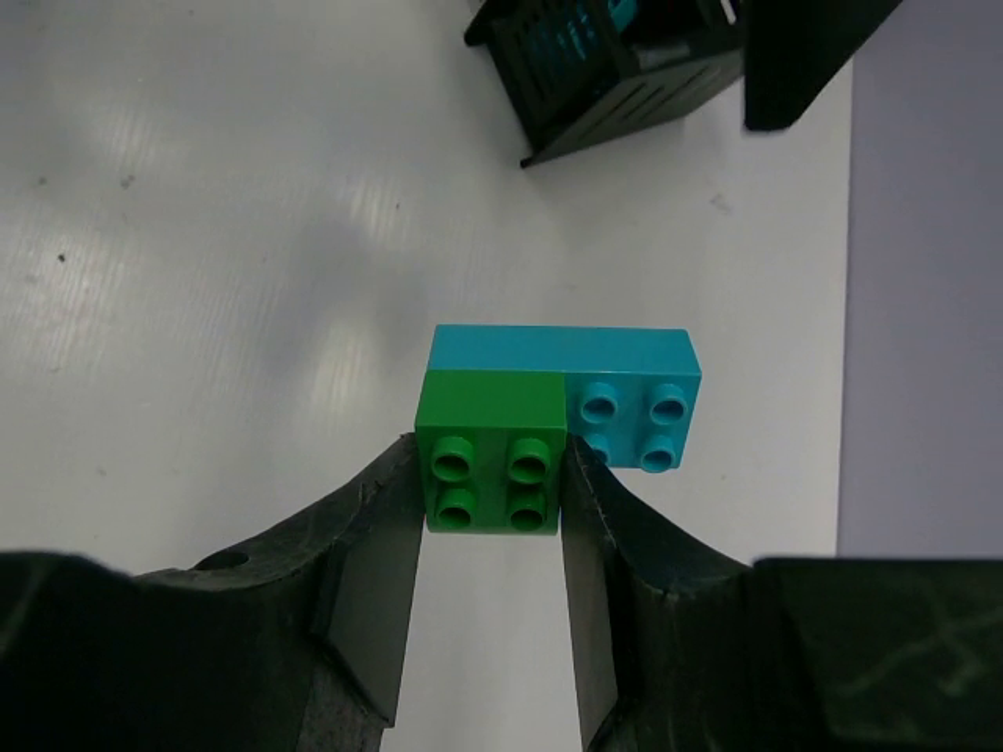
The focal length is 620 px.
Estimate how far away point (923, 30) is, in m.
0.609
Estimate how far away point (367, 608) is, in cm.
8.9
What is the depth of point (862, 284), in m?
0.608
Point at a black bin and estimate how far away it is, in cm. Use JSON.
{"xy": [586, 82], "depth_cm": 38.6}
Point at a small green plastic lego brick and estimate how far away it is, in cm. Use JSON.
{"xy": [489, 426], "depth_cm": 12.7}
